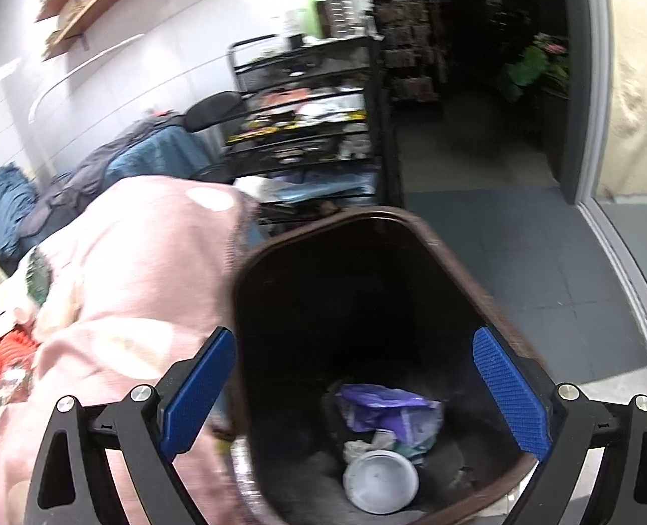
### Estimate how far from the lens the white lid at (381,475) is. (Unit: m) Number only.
0.343

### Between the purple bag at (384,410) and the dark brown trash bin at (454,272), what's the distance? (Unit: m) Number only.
0.256

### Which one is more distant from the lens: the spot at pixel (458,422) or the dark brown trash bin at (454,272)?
spot at pixel (458,422)

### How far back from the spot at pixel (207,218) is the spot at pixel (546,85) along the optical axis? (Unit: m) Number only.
0.864

